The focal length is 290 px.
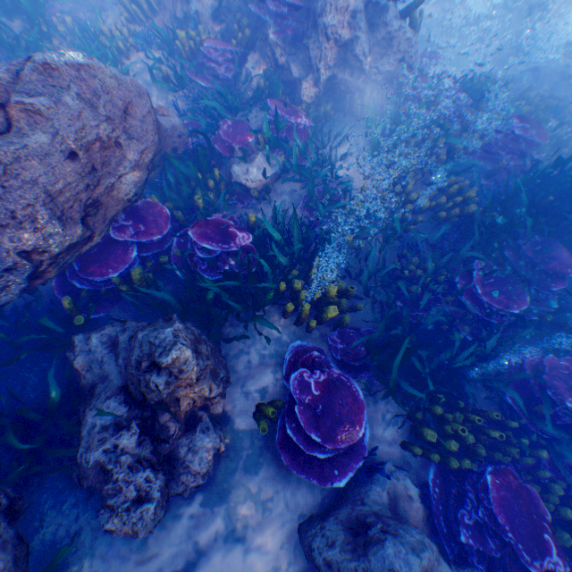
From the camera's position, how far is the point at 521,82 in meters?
10.9

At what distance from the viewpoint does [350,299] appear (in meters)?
5.44

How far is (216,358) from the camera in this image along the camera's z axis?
12.2 ft

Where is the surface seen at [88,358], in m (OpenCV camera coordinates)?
(-2.34, 0.87, 3.40)

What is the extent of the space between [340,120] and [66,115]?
5.94 meters

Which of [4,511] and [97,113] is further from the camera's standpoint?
[97,113]

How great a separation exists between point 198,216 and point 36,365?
3524 mm

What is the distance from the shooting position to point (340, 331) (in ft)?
15.8

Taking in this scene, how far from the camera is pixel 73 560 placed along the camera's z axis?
121 inches

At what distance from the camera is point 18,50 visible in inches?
255

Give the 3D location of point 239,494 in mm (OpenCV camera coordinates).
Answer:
(-602, 2731, 3742)

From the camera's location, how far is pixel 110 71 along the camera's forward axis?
397 centimetres

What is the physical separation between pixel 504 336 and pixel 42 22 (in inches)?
499

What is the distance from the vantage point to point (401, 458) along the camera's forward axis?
4.46 metres

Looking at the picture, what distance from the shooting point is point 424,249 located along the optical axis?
6129mm

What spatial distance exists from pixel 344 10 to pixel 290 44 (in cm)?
153

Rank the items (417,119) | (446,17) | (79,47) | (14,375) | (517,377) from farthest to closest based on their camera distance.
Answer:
1. (446,17)
2. (79,47)
3. (417,119)
4. (517,377)
5. (14,375)

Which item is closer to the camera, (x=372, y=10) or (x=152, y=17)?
(x=372, y=10)

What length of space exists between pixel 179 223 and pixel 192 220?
55cm

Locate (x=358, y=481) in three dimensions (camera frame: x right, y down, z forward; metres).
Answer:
(1.05, 2.81, 4.12)

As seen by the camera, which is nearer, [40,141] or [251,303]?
[40,141]

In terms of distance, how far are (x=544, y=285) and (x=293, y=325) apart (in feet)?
15.4

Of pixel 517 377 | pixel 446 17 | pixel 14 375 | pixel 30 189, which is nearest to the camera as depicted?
pixel 30 189
